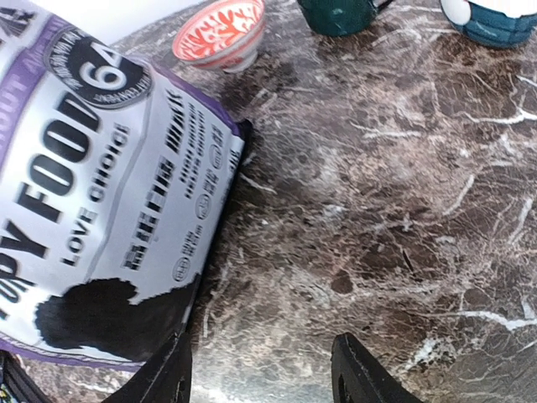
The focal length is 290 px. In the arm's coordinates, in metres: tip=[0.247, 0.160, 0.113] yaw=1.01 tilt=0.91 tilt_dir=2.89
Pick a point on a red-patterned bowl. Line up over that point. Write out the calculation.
Red-patterned bowl: pixel (220, 32)
Spot straight below the gripper: (319, 331)
Error right in the picture ≈ -0.086 m
Error up in the picture ≈ 0.336 m
Picture right, in the arm's axes = (cos(yaw), sin(yaw)) = (cos(1.01), sin(1.01)) = (0.532, 0.847)
Picture up, in the arm's axes = (-sin(yaw), cos(yaw)) = (-0.847, 0.532)
Move = error right × picture right + error up × picture up = -0.086 × (0.532, 0.847) + 0.336 × (-0.847, 0.532) = (-0.330, 0.106) m
New position = tip + move = (0.247, 0.160) + (-0.330, 0.106) = (-0.083, 0.266) m
Distance to move = √((-0.330)² + 0.106²) = 0.347 m
Lined up already (within 0.02 m)? 0.347 ≥ 0.02, so no
